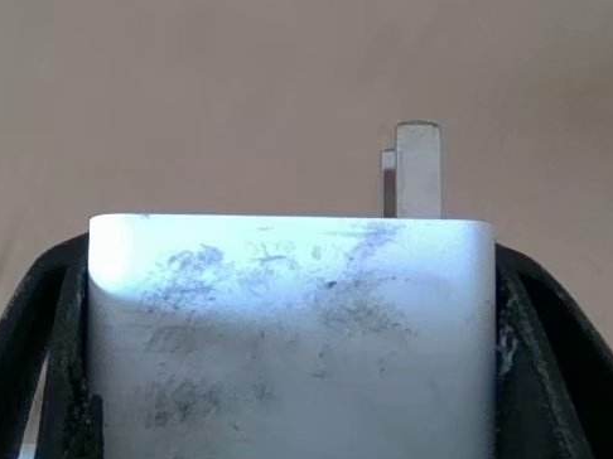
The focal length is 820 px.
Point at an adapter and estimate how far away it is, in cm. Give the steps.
Position in the image: (291, 377)
Edges: (89, 341), (494, 335)
Span in pixels = sqrt((494 - 89)^2 + (341 - 335)^2) = 405 px
Physical span ≈ 5.6 cm
Distance = focal length * physical span / span in pixels = 820 * 5.6 / 405 = 11.3 cm
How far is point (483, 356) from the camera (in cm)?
11.2
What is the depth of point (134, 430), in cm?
11.4
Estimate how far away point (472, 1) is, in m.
0.244
